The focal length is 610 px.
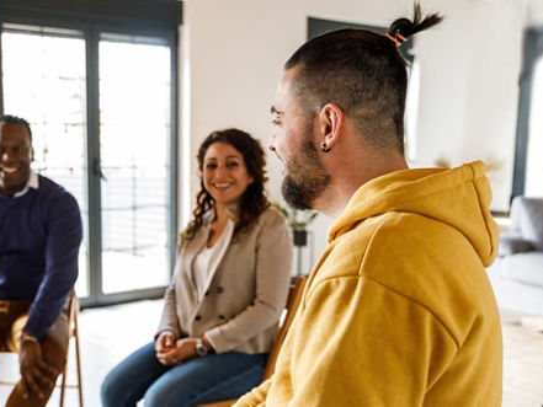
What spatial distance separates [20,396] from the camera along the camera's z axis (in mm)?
2004

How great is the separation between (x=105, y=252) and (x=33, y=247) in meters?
2.20

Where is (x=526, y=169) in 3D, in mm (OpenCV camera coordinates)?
(882, -121, 2252)

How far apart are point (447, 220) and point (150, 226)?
13.2 ft

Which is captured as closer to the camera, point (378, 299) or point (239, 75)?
point (378, 299)

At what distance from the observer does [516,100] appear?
2093 millimetres

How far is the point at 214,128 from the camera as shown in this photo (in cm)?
477

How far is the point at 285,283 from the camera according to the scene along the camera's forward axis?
203 cm

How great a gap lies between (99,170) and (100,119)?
0.36 metres

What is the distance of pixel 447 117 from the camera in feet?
19.5

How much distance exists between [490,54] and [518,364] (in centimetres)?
172

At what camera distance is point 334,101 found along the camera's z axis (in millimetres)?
1060

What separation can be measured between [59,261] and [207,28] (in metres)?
2.83

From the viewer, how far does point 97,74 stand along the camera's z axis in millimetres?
4259

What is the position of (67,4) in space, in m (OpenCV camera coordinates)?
(-1.36, -1.33, 3.96)

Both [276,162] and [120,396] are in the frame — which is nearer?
[120,396]

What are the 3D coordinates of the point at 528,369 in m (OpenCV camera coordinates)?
(1.40, 0.91, 3.54)

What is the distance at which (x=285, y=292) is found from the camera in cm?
202

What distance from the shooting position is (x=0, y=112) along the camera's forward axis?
388 centimetres

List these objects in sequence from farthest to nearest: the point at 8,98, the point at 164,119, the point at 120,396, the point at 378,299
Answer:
1. the point at 164,119
2. the point at 8,98
3. the point at 120,396
4. the point at 378,299

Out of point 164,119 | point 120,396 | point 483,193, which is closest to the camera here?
point 483,193

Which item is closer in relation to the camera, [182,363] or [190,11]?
[182,363]

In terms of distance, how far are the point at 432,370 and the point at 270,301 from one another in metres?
1.19
